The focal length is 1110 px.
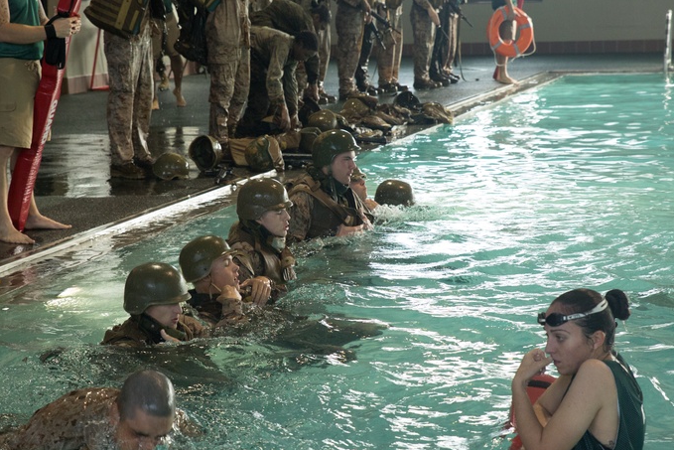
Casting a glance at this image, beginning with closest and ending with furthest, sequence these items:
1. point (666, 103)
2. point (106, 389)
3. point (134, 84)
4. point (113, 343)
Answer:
point (106, 389)
point (113, 343)
point (134, 84)
point (666, 103)

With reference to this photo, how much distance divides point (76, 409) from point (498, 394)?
2264 mm

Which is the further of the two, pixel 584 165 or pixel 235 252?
pixel 584 165

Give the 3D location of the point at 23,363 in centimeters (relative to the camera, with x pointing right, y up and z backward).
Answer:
(-175, -77, -617)

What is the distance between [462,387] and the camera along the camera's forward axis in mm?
5954

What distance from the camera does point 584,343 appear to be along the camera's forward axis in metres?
4.40

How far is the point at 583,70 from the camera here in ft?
88.5

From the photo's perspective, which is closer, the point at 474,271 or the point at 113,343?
the point at 113,343

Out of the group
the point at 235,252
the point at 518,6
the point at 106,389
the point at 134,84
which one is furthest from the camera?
the point at 518,6

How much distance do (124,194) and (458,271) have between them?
391 cm

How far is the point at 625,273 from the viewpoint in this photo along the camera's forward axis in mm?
8407

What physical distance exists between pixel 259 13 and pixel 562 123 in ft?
18.8

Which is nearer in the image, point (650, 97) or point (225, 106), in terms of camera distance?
point (225, 106)

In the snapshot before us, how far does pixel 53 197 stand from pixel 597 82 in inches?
658

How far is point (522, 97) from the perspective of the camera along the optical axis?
21751mm

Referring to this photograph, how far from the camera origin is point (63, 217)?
382 inches

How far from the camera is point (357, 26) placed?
65.0 feet

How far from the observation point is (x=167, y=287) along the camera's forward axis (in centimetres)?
586

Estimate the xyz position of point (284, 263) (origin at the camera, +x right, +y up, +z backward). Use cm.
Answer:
(-36, -27, -770)

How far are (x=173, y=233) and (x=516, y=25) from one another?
16309 millimetres

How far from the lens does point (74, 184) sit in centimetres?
1158

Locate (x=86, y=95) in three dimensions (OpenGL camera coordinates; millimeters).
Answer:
(-5077, 2619, -22570)

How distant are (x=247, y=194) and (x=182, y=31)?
20.1 ft
